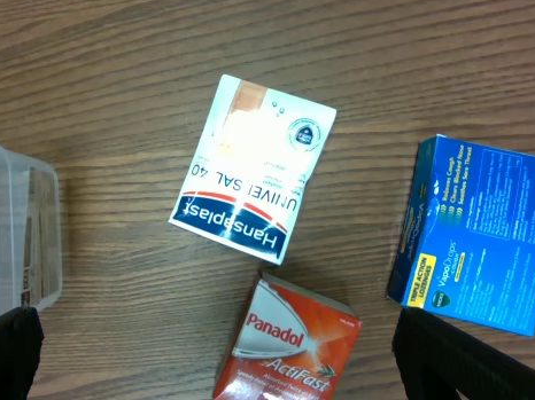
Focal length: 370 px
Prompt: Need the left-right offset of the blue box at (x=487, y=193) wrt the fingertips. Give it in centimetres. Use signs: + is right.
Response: 17.2

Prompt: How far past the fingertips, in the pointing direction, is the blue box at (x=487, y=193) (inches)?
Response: 5.5

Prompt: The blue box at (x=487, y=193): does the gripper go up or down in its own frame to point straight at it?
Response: down

